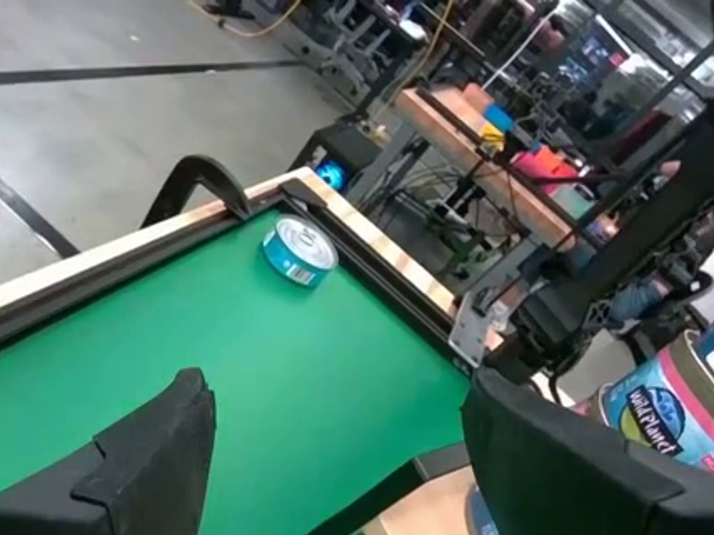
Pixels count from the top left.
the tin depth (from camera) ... 60cm.
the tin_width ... 8cm.
